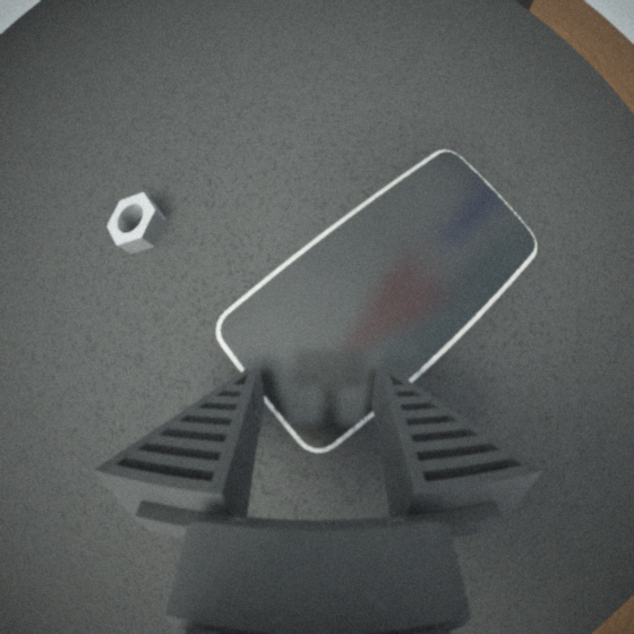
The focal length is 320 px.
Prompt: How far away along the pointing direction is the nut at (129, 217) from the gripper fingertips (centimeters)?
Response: 6

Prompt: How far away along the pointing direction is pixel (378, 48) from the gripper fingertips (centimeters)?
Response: 14

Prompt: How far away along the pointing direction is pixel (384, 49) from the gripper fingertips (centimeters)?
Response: 14

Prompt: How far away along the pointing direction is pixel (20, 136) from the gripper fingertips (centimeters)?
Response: 14

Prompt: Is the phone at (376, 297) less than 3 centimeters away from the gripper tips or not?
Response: No

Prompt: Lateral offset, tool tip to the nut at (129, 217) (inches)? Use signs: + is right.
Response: -4

